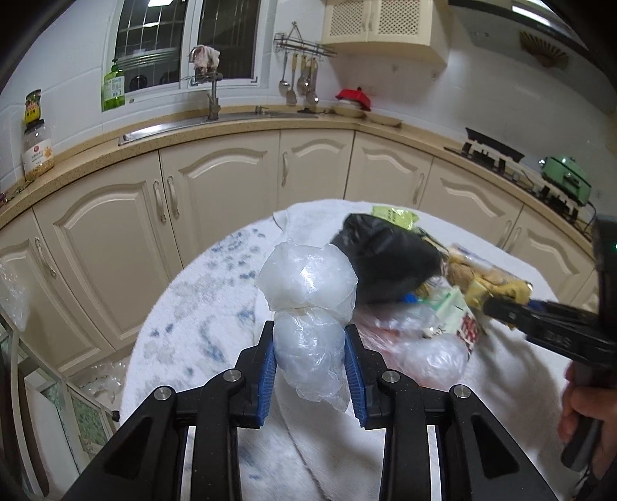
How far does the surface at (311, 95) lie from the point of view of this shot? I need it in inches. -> 43.3
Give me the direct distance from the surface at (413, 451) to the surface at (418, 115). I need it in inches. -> 55.1
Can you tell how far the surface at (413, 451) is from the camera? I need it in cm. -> 4.6
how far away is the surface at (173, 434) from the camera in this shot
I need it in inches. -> 2.2
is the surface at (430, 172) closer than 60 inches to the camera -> yes
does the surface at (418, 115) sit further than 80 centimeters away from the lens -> yes
